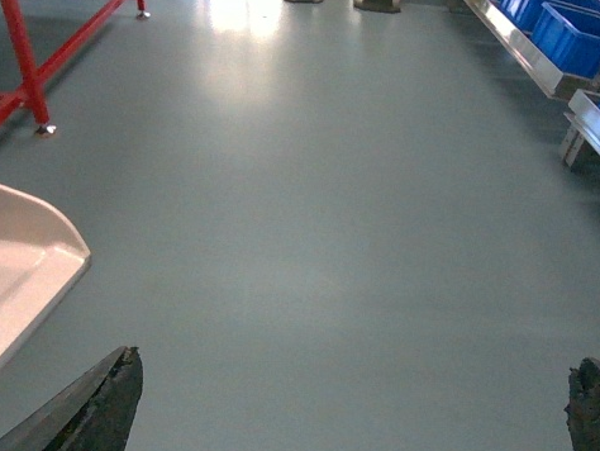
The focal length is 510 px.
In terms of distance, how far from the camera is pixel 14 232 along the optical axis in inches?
11.45

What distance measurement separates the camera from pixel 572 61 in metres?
2.052

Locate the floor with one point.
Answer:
(324, 181)

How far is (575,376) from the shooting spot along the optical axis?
122 mm

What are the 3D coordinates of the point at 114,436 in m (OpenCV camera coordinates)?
(-0.034, 0.038, 0.092)

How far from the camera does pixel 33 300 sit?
26.2 centimetres

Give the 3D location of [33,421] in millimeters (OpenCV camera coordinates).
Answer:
(-41, 30, 78)

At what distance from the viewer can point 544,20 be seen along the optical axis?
222.4 cm

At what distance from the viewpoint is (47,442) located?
0.240 ft

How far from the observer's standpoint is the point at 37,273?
279 millimetres

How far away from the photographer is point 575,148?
2139mm

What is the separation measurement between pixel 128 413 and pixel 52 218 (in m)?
0.187
